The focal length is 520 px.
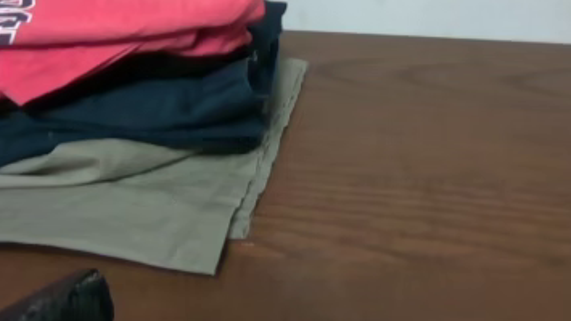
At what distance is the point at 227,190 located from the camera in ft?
1.191

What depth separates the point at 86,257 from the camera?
0.332m

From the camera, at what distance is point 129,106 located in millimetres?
349

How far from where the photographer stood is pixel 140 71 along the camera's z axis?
35.9 centimetres

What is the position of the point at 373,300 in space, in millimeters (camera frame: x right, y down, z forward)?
(50, 78, 296)

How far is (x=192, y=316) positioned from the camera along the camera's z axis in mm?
295

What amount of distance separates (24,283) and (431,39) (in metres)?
0.459

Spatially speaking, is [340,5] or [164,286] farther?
[340,5]

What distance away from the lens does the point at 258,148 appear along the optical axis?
1.315ft

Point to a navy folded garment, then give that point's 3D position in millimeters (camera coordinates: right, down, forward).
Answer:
[148, 95], at (-86, -43, 350)

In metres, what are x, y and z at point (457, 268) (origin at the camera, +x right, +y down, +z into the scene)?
(0.104, 0.066, 0.311)

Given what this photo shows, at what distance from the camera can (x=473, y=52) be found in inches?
21.85

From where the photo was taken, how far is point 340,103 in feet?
1.535

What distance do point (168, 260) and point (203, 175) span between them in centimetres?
7.3

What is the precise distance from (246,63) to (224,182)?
0.271 feet

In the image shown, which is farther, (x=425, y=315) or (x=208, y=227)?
(x=208, y=227)

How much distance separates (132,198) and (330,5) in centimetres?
33.9

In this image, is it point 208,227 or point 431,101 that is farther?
point 431,101
